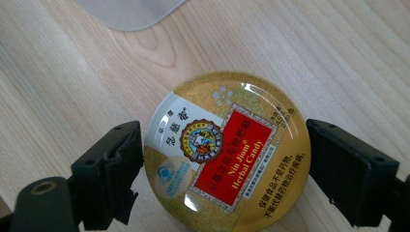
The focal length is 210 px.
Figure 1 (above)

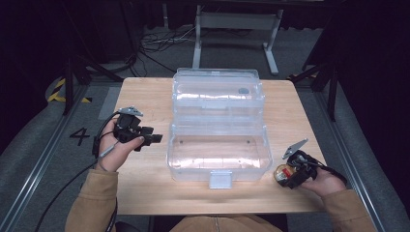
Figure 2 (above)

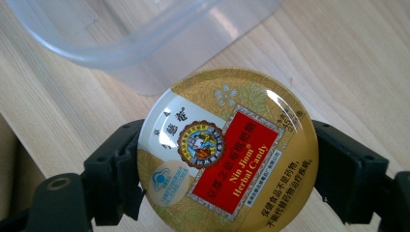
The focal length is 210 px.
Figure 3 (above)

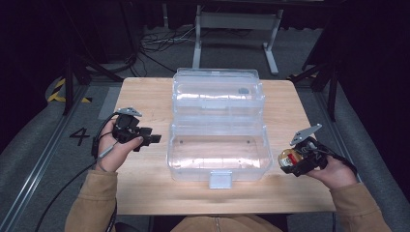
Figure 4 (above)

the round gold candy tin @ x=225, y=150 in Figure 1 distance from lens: 8.7 cm
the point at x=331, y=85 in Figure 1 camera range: 10.8 cm
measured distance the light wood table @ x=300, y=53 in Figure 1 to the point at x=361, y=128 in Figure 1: 5.0 cm
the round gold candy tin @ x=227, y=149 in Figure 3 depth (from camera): 7.2 cm
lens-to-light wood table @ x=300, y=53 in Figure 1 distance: 10.8 cm
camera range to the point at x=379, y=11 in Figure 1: 10.8 cm
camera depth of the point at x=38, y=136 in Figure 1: 11.3 cm
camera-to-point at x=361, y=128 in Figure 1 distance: 10.7 cm
